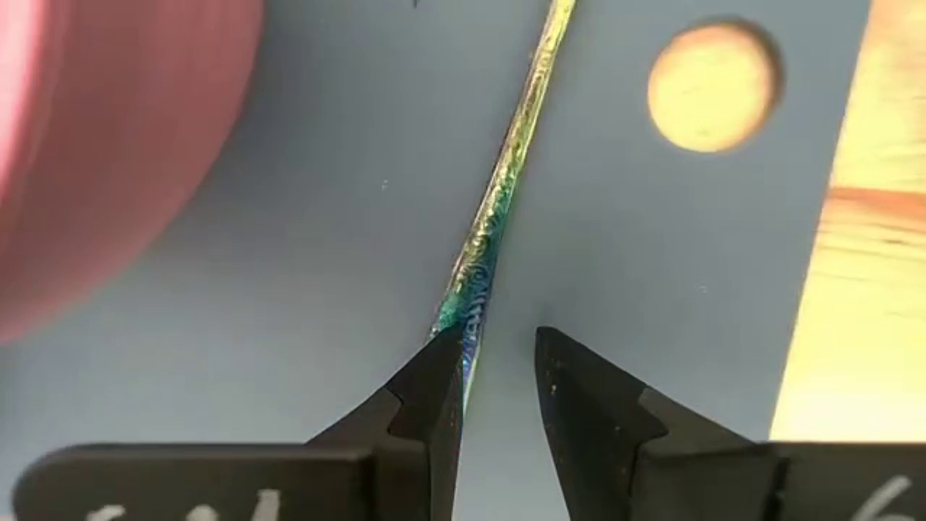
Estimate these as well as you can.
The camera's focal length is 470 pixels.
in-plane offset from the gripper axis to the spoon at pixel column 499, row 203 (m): left by 0.00 and up by 0.03
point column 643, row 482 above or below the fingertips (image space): below
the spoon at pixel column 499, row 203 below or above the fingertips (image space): above
